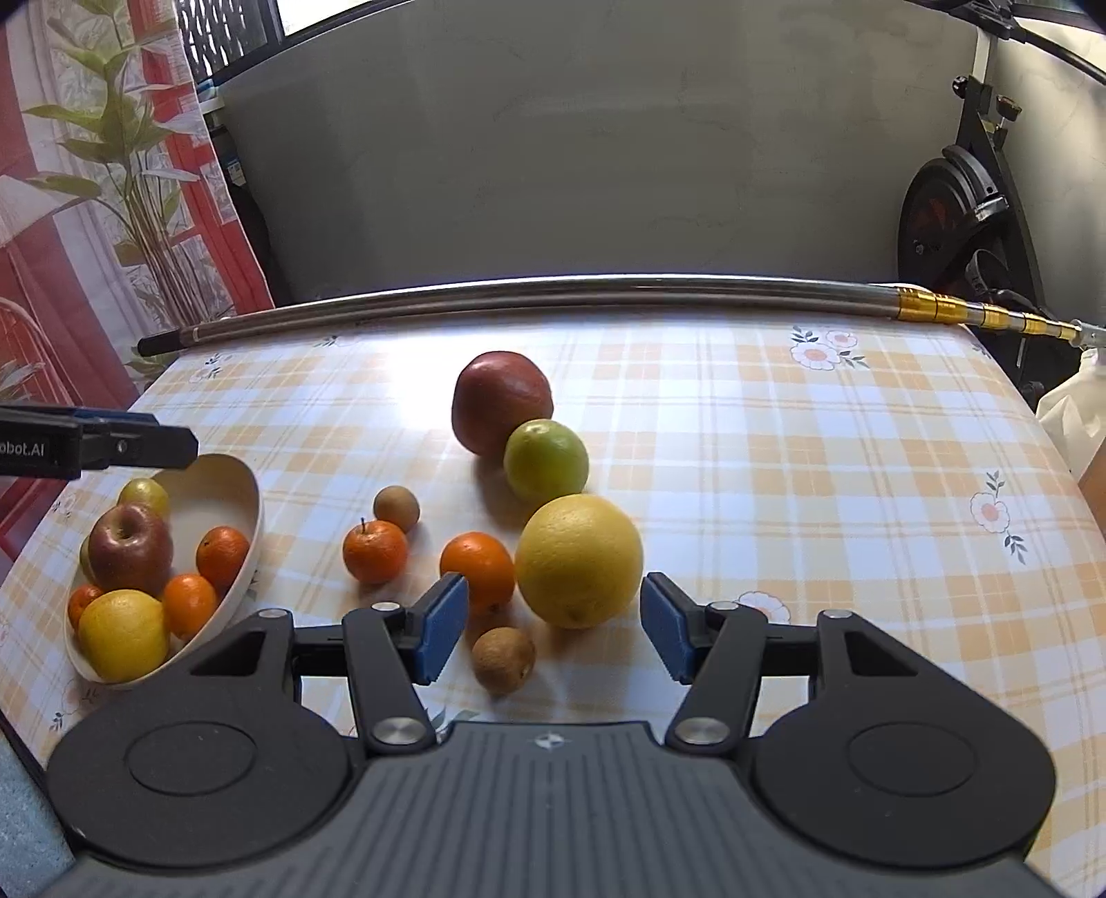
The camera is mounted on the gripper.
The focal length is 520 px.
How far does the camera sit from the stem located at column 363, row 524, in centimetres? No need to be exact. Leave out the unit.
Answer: 26
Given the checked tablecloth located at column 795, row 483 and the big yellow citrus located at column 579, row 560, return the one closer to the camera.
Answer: big yellow citrus
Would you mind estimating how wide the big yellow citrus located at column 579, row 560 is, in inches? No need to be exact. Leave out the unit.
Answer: 2
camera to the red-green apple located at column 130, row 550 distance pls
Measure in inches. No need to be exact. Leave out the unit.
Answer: 9
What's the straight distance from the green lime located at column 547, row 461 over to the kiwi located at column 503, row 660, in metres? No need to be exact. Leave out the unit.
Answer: 0.10
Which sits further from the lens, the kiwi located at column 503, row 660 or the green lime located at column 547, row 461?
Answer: green lime
